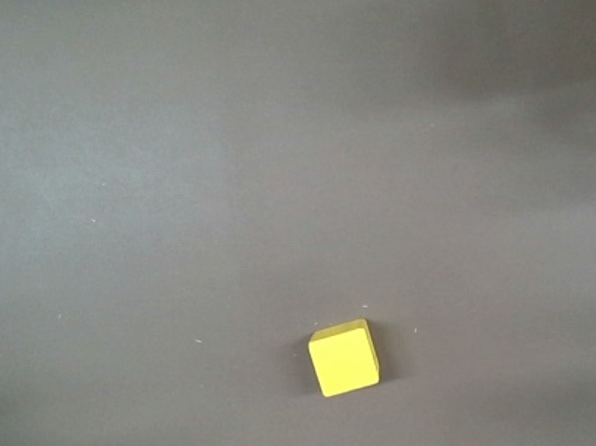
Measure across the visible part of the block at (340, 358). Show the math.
True size ≈ 5.5 cm
Opposite edges: (312, 367), (376, 349)
Size in the image = √((376 − 312)² + (367 − 349)²) = 66 px
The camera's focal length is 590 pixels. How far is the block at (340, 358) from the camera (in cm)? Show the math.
Distance = focal length × true size / size in the image = 590 × 5.5 / 66 = 49.2 cm
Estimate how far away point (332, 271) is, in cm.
52.4
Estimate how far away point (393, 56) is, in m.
0.497
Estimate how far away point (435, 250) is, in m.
0.518
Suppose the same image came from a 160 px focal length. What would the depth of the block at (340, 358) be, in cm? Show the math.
Distance = focal length × true size / size in the image = 160 × 5.5 / 66 = 13.3 cm
